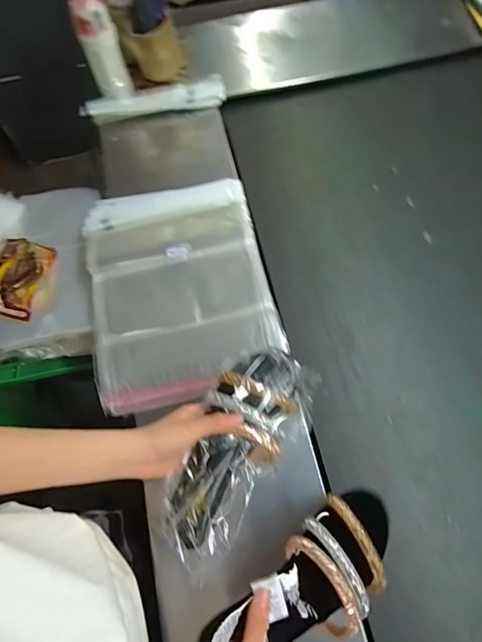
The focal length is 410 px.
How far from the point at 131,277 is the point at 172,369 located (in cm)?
17.5

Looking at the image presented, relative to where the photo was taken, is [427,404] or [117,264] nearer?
[427,404]

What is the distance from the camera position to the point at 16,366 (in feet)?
2.31

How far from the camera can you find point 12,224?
2.493ft

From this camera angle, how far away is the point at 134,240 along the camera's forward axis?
26.78 inches

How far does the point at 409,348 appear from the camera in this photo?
0.64 metres

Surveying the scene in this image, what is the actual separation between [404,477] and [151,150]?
2.568 feet

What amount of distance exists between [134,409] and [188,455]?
0.491ft

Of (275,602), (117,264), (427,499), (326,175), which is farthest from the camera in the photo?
(326,175)

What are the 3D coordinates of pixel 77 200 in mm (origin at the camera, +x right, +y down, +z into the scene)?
(-319, -235, 783)

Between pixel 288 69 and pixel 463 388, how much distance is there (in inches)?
30.57

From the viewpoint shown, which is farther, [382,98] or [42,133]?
[42,133]

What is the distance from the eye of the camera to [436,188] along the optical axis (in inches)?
30.44

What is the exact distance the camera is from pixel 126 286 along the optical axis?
658mm

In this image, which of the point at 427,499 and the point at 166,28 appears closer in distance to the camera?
the point at 427,499

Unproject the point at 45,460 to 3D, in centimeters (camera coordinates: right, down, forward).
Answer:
(-18.6, 13.2, 38.6)

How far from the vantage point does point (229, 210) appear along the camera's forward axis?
26.64 inches

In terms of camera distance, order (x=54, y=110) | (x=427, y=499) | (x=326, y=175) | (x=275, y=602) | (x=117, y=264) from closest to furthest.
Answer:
(x=275, y=602) < (x=427, y=499) < (x=117, y=264) < (x=326, y=175) < (x=54, y=110)

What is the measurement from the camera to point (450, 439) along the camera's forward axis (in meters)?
0.58

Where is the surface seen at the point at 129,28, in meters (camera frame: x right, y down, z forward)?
(-0.208, -0.544, 0.746)

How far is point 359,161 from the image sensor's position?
77.2cm

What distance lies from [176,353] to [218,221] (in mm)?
232

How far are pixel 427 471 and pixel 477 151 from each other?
0.62m
